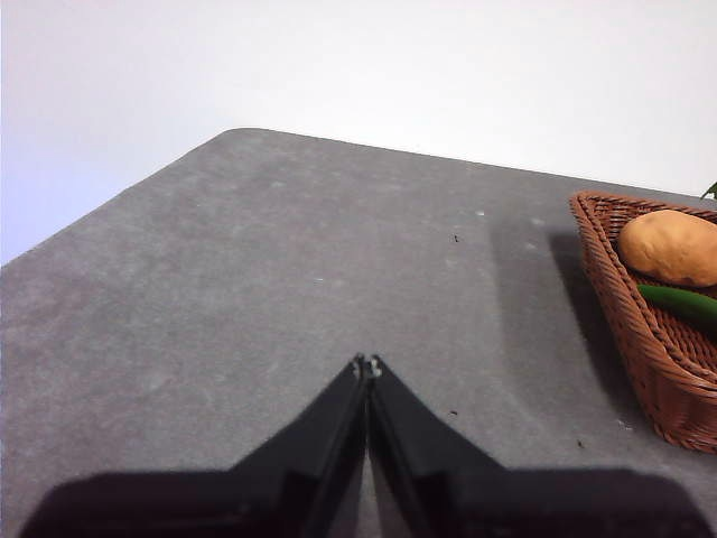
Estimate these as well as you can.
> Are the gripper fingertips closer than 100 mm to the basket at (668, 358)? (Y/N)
N
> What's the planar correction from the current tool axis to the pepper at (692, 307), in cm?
right by 24.8, down by 9.1
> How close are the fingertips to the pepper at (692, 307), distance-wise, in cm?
35.6
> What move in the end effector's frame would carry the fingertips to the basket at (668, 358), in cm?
right by 15.9, down by 6.6, forward by 12.1
